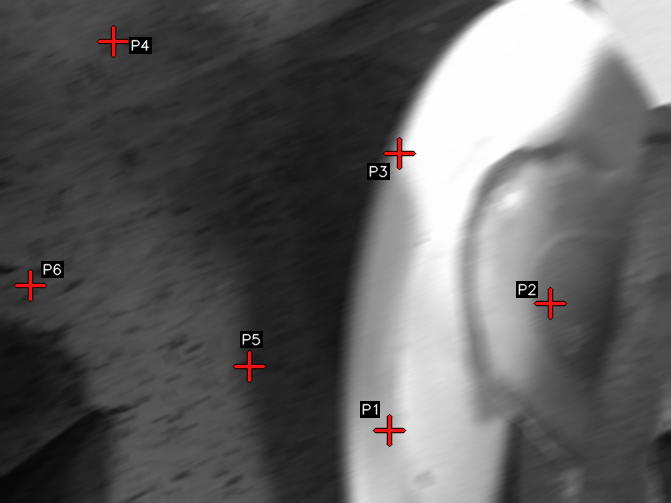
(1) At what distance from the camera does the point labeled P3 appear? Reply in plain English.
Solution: It's roughly 12.2 cm from the lens.
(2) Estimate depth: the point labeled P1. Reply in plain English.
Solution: I'd estimate 12.2 cm.
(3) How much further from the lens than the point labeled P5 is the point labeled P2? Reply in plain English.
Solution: I'd say 5.2 cm.
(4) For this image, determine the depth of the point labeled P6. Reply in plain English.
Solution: Close to 10.3 cm.
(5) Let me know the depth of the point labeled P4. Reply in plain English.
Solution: About 11.7 cm.
